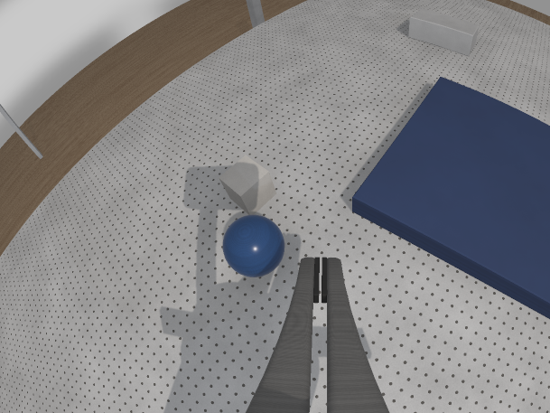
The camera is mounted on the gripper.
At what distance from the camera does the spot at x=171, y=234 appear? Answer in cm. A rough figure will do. about 25 cm
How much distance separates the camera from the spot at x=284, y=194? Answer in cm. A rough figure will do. about 25 cm
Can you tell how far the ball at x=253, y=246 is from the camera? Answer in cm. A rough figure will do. about 19 cm
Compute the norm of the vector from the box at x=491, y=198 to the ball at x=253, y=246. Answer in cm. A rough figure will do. about 17 cm
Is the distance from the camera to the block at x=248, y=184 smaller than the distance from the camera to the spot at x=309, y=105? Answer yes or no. yes
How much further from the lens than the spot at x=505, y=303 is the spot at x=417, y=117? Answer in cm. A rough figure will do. about 8 cm
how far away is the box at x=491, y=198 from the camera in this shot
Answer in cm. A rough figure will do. about 18 cm
